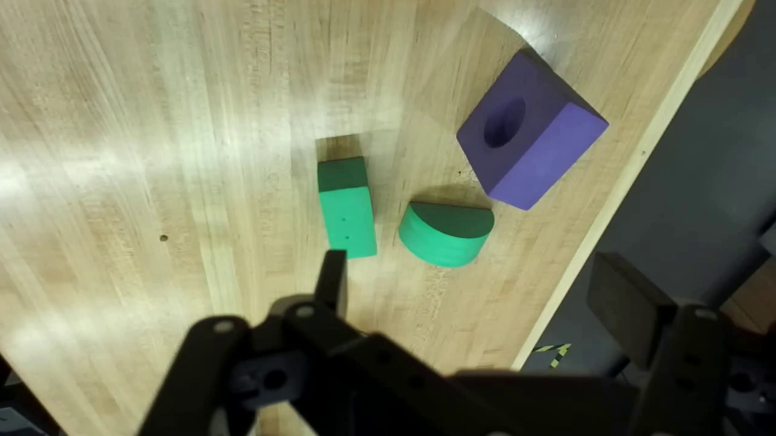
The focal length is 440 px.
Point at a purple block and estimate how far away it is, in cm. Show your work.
Position in the image: (531, 128)
Endpoints: (478, 179), (567, 84)
Size in the image = √((567 − 478)² + (179 − 84)²) = 130 px
Physical size ≈ 7.9 cm
Depth = focal length × physical size / size in the image = 440 × 7.9 / 130 = 26.7 cm
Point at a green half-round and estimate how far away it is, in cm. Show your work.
Position in the image: (443, 229)
Endpoints: (398, 231), (485, 240)
Size in the image = √((485 − 398)² + (240 − 231)²) = 87 px
Physical size ≈ 7.5 cm
Depth = focal length × physical size / size in the image = 440 × 7.5 / 87 = 37.9 cm
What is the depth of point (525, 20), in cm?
29.4
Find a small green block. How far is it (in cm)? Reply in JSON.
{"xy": [343, 189], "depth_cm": 31.5}
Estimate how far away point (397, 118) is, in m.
0.327
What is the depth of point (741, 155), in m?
1.804
